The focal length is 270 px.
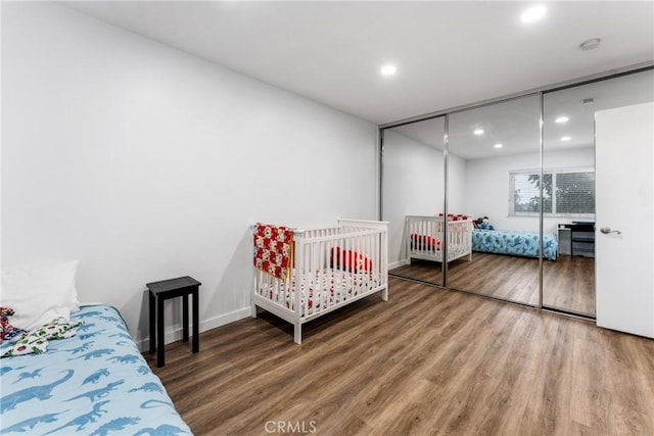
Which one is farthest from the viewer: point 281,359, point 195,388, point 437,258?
point 437,258

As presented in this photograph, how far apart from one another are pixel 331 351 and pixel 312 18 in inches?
102

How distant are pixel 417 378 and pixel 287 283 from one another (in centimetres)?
128

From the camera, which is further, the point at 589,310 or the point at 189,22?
the point at 589,310

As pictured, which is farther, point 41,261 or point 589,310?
point 589,310

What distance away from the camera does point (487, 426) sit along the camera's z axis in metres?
1.47

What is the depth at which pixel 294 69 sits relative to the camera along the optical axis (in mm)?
2709

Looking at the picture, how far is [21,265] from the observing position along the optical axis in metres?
1.72

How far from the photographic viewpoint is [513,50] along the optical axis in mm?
2324

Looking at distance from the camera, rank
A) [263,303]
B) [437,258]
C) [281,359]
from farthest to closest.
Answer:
[437,258]
[263,303]
[281,359]

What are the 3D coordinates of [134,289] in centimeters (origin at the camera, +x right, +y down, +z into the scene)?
(-155, 58, 216)

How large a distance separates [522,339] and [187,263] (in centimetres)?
311

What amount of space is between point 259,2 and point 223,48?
697mm

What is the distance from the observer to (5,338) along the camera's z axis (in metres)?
1.40

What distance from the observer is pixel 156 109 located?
2.24 m

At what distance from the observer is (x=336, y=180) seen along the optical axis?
3879 millimetres

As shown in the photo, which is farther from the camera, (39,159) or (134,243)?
(134,243)

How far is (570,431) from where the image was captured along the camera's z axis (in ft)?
4.70

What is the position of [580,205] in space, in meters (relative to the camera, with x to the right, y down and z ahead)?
(2.83, -0.14, 2.98)

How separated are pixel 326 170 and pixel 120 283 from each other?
2568mm

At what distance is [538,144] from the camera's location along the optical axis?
315 centimetres

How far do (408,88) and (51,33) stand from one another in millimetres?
3111

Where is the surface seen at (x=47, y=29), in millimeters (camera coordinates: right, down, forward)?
(-1878, -1270, 1800)
